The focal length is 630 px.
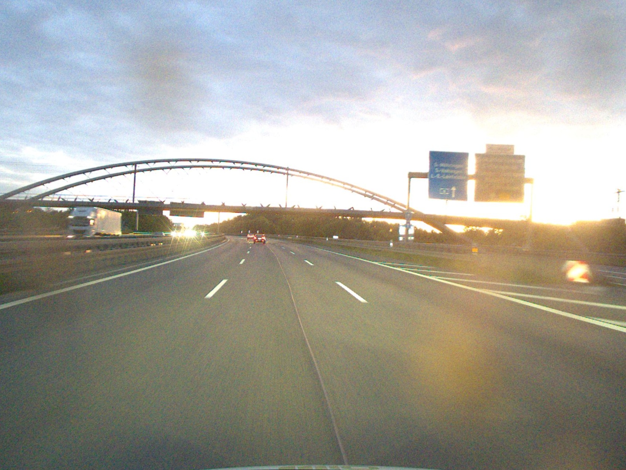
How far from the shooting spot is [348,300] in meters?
15.0

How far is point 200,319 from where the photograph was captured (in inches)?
451

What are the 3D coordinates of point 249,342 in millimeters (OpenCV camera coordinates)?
(-904, 1456, 8984)

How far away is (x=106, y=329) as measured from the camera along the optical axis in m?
9.95

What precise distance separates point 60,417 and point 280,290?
1242 cm

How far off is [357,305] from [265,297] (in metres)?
2.69

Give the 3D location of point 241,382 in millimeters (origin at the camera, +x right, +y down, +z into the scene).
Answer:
(-741, 1459, 6582)

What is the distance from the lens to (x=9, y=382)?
639cm

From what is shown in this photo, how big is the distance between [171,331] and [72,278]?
12233mm

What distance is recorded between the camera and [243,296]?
1561 cm

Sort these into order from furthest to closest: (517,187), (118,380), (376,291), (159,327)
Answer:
(517,187) > (376,291) > (159,327) > (118,380)

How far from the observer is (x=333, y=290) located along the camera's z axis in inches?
691

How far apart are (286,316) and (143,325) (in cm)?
277

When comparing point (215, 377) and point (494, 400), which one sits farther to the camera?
point (215, 377)

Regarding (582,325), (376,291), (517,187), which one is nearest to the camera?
(582,325)

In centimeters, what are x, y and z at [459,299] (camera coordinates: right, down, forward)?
(353, 148, 1540)

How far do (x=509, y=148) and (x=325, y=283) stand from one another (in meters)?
49.6

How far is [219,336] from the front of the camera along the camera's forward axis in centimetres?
963

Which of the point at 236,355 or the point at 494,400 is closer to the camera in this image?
the point at 494,400

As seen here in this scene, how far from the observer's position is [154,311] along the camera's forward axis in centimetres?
1241

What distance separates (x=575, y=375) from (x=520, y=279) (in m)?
16.6

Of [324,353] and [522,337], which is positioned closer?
[324,353]

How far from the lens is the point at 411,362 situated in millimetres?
7718
